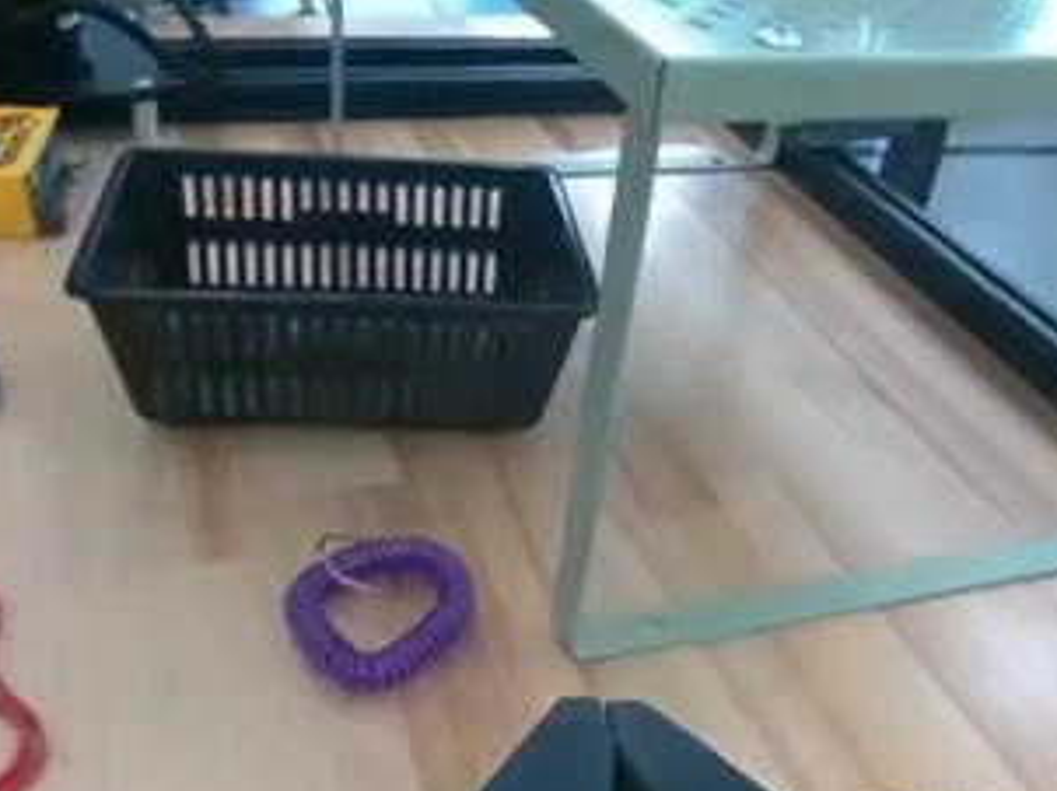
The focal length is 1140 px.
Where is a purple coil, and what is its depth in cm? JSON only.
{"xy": [376, 558], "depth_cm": 31.6}
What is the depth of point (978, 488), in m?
0.380
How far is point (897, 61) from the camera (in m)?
0.222
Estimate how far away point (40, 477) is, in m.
0.338
